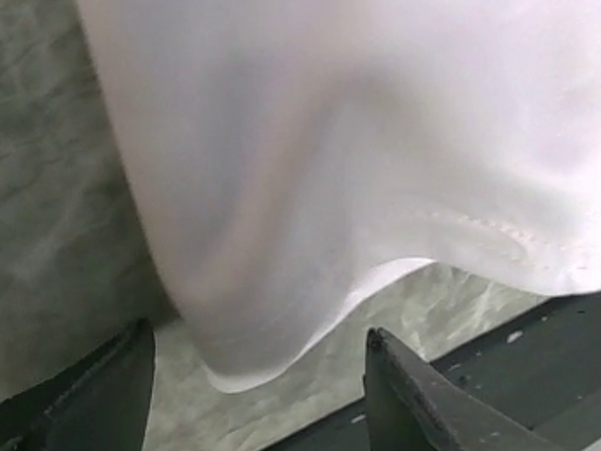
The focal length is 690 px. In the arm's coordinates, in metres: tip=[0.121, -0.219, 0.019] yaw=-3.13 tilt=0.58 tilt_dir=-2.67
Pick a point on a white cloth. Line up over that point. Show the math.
White cloth: at (386, 55)
Going straight down, the gripper lands at: (255, 340)
Offset right in the picture ≈ 0.026 m
Offset up in the picture ≈ 0.061 m
Picture right, in the arm's axes = (cos(yaw), sin(yaw)) = (cos(-3.13), sin(-3.13)) = (-1.000, -0.012)
Picture up, in the arm's axes = (-sin(yaw), cos(yaw)) = (0.012, -1.000)
Move = offset right × picture right + offset up × picture up = 0.026 × (-1.000, -0.012) + 0.061 × (0.012, -1.000) = (-0.025, -0.061) m
Goal = tip + move = (0.121, -0.219) + (-0.025, -0.061) = (0.096, -0.280) m
Length of the move = √((-0.025)² + (-0.061)²) = 0.066 m
Lined up before the move (within 0.02 m)? 0.066 ≥ 0.02, so no
